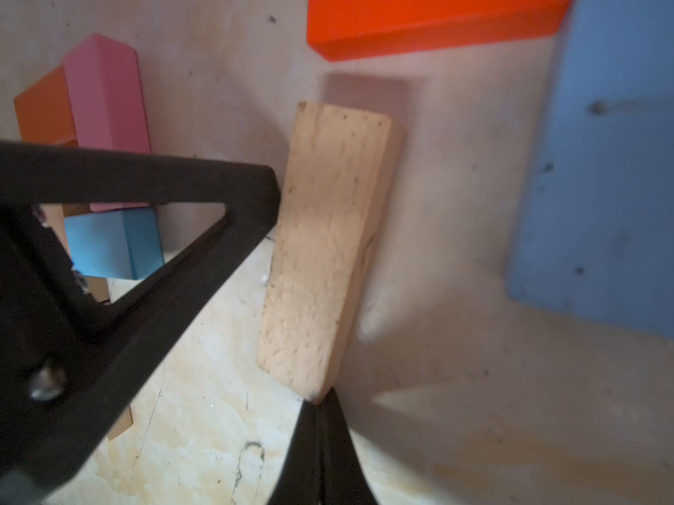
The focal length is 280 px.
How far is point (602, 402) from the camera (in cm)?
6.2
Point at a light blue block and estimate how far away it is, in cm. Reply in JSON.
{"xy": [113, 240], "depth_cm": 12.2}
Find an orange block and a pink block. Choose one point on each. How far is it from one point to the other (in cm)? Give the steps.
Orange block: pixel (352, 28), depth ~ 6.3 cm
Pink block: pixel (102, 78), depth ~ 10.7 cm
Difference across the image ~ 8.9 cm
Depth difference = 10.7 - 6.3 = 4.4 cm
Total distance = sqrt(difference across the image**2 + depth difference**2) = sqrt(8.9**2 + 4.4**2) = 9.9 cm
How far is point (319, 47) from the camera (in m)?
0.07
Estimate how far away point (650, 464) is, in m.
0.06
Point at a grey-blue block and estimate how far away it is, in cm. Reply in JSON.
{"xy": [613, 258], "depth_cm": 4.7}
